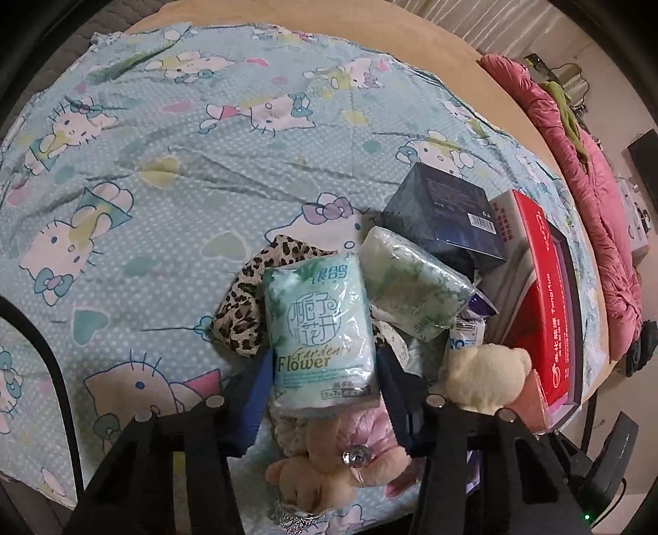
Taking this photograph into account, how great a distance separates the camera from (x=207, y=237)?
15.8 cm

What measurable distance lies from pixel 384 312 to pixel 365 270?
37 millimetres

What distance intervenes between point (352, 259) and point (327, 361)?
0.052 metres

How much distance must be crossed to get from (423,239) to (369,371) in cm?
9.4

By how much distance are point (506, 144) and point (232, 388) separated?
0.600m

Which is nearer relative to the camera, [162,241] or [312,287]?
[312,287]

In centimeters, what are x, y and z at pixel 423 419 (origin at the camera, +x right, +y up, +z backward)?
(3.1, -4.3, -7.0)

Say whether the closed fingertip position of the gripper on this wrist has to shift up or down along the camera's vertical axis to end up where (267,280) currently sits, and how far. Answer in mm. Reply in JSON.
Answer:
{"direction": "up", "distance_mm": 38}

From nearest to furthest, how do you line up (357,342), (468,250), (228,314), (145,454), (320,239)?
1. (145,454)
2. (357,342)
3. (228,314)
4. (468,250)
5. (320,239)

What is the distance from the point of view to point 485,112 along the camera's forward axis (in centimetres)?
38.0

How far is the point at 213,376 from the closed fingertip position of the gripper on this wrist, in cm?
7.3

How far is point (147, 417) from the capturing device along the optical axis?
59 millimetres

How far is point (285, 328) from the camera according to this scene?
0.371 ft

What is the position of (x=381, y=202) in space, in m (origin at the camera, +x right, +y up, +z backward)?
(0.050, 0.078, -0.220)

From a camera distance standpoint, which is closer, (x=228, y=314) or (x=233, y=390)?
(x=233, y=390)

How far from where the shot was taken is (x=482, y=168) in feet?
0.972

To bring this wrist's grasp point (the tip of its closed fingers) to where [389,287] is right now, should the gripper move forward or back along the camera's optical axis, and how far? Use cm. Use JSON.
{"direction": "forward", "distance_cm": 2.2}

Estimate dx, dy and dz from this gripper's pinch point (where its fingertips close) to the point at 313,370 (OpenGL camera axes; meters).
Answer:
(-0.005, 0.000, 0.027)

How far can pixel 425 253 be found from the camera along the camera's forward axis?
145 mm

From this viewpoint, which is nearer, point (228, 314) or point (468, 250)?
point (228, 314)

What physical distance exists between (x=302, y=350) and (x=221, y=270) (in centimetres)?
8.5

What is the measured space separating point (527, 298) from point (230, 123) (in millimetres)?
289

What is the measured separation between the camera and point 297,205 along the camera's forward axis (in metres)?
0.189

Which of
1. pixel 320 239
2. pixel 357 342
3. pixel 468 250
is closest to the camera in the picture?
pixel 357 342

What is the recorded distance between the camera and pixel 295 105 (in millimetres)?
217

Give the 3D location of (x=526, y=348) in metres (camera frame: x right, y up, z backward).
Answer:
(0.145, -0.044, -0.138)

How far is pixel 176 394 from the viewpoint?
12.9 cm
